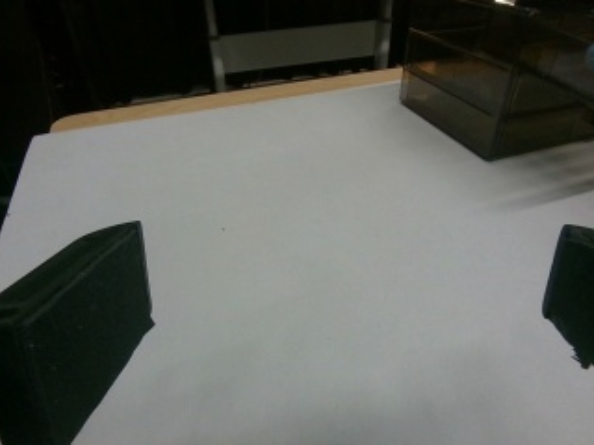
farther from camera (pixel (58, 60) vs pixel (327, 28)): Pixel (327, 28)
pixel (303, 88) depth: 0.50m
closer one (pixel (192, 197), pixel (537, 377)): Pixel (537, 377)
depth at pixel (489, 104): 0.29m
